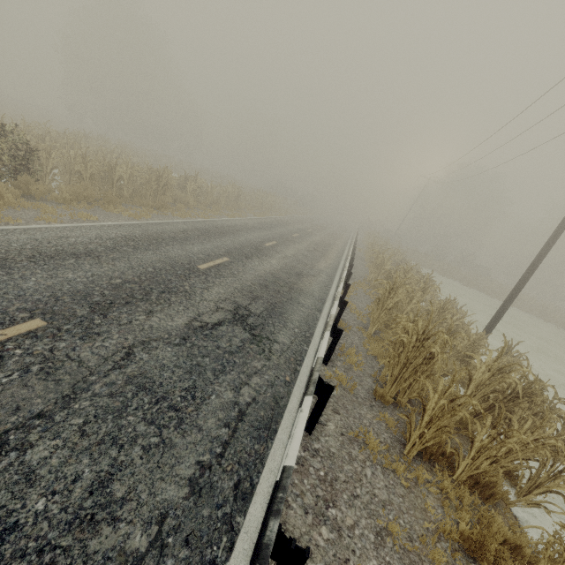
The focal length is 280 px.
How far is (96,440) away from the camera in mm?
2777

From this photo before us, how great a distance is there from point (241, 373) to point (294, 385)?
944 millimetres

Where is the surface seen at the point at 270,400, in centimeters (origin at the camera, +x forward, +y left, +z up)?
(423, 18, -176)

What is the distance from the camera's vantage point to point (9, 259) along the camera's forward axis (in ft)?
16.6

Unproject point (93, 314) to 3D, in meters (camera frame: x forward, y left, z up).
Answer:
(4.42, 2.96, -0.50)

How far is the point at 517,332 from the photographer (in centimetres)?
2134

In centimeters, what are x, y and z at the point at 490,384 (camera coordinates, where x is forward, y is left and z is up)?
(541, -398, -195)

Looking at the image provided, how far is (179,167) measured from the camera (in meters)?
34.5

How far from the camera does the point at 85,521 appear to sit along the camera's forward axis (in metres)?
2.22

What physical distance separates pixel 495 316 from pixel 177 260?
1219 cm

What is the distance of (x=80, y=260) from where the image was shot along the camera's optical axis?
5.87 meters

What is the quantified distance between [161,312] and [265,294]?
3.16 meters

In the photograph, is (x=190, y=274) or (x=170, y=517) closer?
(x=170, y=517)

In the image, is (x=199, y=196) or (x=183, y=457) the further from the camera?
(x=199, y=196)

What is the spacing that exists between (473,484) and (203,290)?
5957mm

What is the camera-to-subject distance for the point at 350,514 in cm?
326

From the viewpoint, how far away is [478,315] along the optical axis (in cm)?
2194

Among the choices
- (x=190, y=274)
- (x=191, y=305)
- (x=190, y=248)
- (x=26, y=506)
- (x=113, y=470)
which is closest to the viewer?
(x=26, y=506)

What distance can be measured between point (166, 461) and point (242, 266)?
678 centimetres

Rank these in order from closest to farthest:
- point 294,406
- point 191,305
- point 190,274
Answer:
point 294,406
point 191,305
point 190,274

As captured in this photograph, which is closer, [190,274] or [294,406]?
[294,406]
